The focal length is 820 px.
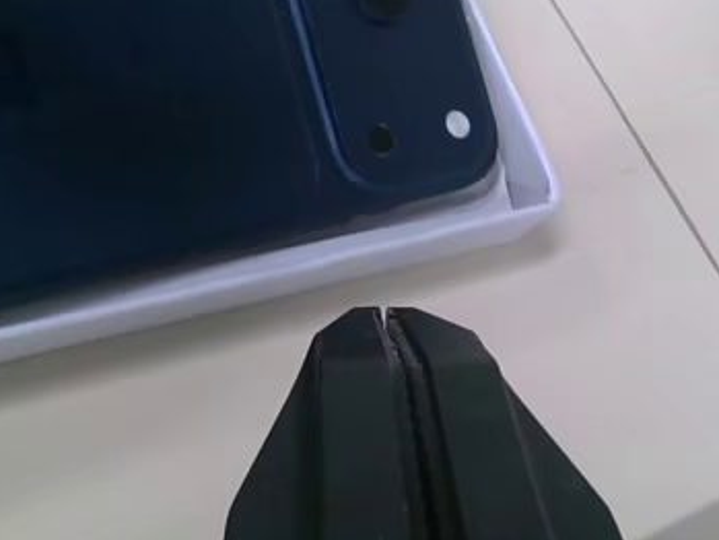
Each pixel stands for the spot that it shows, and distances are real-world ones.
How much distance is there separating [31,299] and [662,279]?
16.4 cm

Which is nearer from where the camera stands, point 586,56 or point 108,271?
point 108,271

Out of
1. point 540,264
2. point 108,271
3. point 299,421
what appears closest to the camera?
point 299,421

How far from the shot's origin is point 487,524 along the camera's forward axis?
6.2 cm

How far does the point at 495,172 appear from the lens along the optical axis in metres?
0.204

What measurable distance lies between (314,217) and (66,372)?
0.058m

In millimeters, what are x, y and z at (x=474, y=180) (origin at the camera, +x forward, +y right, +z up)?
(191, 26, 21)

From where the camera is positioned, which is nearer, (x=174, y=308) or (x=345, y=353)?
(x=345, y=353)

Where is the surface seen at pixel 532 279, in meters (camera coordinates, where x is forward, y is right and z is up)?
(0.207, 0.043, -0.002)

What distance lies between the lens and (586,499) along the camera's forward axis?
0.068m

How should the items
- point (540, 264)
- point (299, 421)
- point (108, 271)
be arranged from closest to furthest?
point (299, 421), point (108, 271), point (540, 264)

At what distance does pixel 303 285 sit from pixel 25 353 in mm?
59

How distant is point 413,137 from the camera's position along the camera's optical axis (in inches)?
7.18

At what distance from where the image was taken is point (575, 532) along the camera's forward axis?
64 millimetres

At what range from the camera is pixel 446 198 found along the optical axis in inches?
7.54

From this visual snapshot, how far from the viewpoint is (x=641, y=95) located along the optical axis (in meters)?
0.254

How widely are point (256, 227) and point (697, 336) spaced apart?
12.9cm

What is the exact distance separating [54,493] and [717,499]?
156mm

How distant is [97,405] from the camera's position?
0.151 meters

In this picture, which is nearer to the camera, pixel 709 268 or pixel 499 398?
pixel 499 398

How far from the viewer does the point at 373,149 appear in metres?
0.177

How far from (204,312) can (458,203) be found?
6.8 cm

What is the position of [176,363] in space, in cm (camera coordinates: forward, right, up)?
(16.0, -3.7, -1.9)
